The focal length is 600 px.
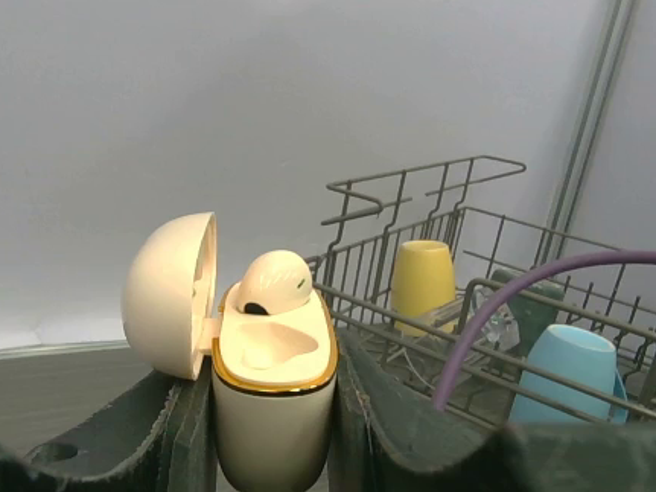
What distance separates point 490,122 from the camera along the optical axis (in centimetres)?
90.1

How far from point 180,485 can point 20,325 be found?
0.664 meters

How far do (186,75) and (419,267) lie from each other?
1.133 feet

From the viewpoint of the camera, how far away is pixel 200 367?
10.9 cm

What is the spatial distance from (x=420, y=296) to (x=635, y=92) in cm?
50.7

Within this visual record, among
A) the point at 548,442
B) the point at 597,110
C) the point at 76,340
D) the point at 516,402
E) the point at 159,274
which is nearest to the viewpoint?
the point at 548,442

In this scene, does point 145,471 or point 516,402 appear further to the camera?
point 516,402

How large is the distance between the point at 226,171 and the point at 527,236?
556mm

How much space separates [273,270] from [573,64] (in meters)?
0.948

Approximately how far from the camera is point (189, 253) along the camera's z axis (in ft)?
0.332

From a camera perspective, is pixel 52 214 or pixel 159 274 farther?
pixel 52 214

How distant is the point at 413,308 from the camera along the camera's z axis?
723mm

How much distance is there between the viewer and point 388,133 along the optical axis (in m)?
0.818

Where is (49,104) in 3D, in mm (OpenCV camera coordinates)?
(-286, -146, 597)

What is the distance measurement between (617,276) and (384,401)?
968 mm

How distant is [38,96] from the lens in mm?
589

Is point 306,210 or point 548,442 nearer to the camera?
point 548,442

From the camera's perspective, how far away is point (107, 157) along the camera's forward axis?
2.109 feet

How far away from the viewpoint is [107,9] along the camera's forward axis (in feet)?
1.957

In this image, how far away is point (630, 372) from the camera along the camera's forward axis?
2.452 feet

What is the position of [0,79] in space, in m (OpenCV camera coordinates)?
(-0.322, -0.163, 0.568)

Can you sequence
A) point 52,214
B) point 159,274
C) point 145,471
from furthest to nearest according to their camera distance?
point 52,214, point 159,274, point 145,471

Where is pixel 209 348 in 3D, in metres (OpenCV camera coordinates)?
(-0.023, 0.020, 0.115)
